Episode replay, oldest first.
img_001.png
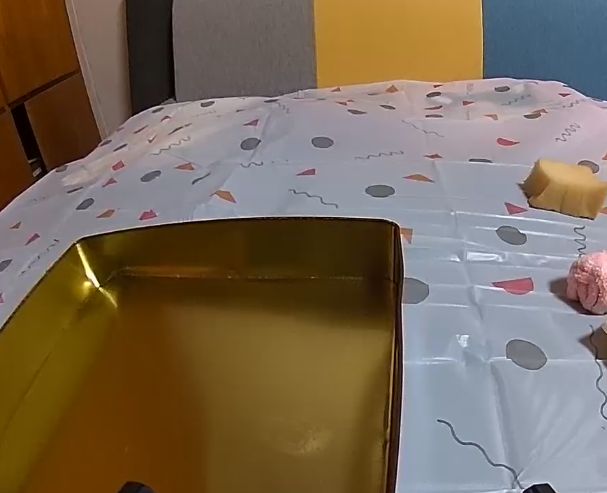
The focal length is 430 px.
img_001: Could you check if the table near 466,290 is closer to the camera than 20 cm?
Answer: no
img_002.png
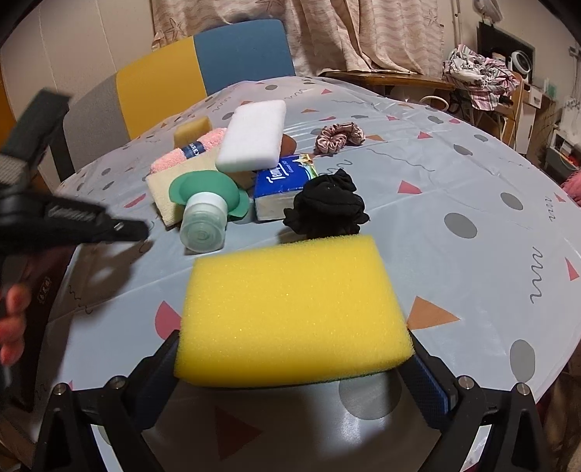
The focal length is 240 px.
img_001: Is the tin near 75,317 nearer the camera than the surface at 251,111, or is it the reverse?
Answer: the tin near 75,317
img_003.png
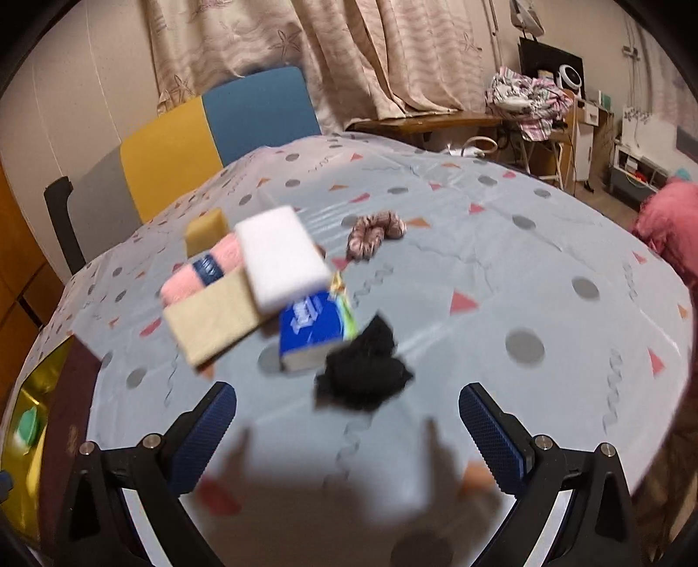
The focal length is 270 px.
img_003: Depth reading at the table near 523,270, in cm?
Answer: 20.7 cm
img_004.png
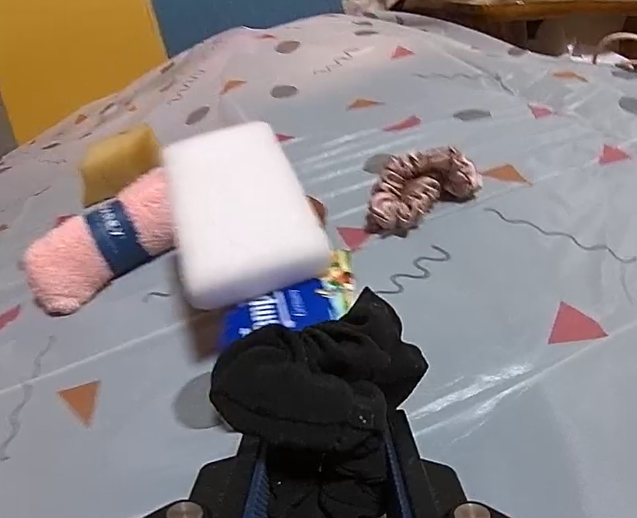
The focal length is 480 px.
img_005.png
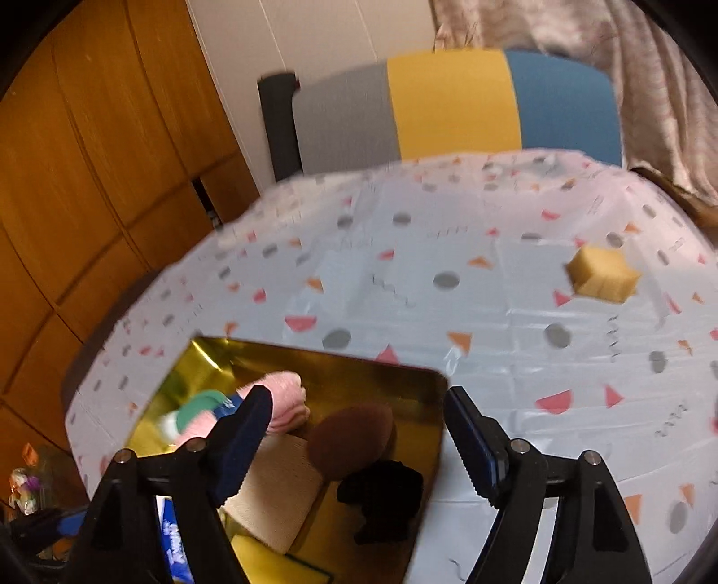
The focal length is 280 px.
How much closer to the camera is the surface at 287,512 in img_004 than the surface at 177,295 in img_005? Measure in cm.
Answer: 38.8 cm
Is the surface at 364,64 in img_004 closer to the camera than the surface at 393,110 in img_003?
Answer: yes
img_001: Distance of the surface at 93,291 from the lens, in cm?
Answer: 35.9 cm
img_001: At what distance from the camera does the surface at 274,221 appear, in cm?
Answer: 31.0 cm
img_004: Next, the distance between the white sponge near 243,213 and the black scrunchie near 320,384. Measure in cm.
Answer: 10.8 cm
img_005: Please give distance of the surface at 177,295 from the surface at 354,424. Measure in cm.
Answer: 50.1 cm
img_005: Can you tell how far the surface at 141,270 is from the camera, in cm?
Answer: 79.4 cm
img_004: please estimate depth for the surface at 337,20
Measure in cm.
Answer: 65.0 cm
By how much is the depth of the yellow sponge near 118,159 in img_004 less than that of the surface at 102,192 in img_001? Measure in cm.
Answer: 19.8 cm
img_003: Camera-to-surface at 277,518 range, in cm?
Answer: 11.0 cm
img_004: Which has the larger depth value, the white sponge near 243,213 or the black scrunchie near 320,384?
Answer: the white sponge
